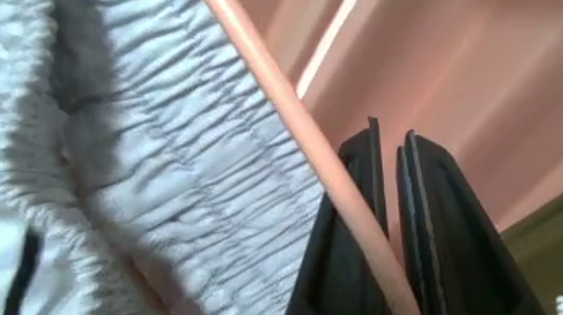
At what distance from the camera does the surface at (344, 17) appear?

58.1 centimeters

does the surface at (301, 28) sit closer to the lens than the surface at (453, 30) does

no

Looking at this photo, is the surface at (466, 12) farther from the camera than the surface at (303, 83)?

no

